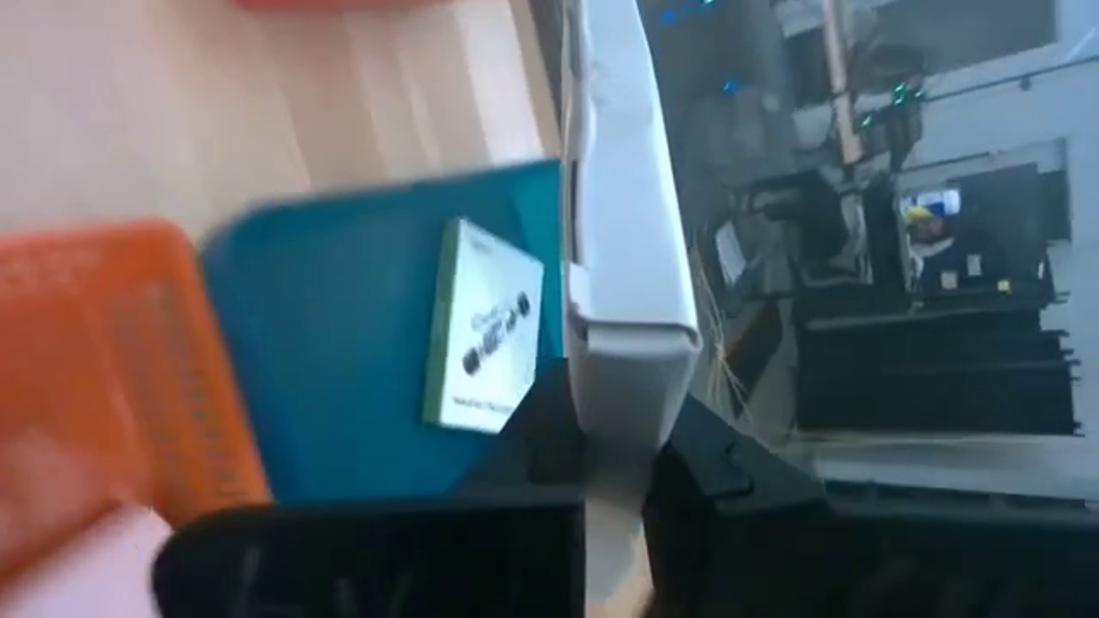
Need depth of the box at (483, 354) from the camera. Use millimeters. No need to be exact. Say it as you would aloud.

three hundred thirty-nine millimetres

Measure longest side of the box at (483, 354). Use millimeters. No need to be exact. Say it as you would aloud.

one hundred twenty-four millimetres

